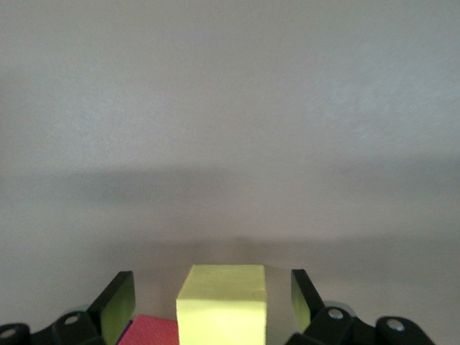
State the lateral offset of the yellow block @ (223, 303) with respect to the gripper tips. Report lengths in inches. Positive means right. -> 0.2
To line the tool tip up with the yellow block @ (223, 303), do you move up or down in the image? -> down
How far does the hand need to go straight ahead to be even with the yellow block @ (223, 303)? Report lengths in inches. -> 0.6
